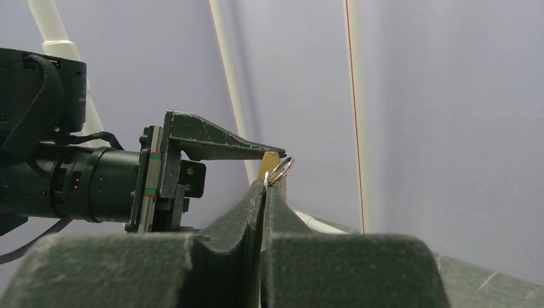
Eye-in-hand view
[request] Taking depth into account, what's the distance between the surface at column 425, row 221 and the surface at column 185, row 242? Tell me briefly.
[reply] I get 645 mm.
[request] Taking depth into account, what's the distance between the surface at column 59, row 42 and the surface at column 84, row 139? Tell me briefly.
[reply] I get 193 mm.
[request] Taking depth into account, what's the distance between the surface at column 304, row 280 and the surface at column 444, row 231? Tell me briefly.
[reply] I get 642 mm.
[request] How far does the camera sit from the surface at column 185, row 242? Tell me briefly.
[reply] The depth is 34 mm.
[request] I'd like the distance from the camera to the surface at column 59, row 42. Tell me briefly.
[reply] It's about 333 mm away.
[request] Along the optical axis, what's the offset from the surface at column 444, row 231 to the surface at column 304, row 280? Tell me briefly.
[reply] That's about -528 mm.
